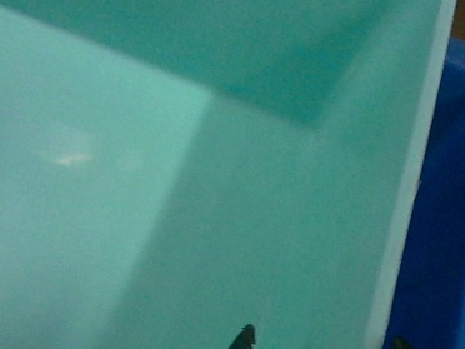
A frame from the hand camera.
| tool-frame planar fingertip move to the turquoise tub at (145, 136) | Left by 6.1 cm and up by 0.4 cm. |
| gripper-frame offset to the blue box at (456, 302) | Right by 5.6 cm, down by 4.1 cm and forward by 6.8 cm. |
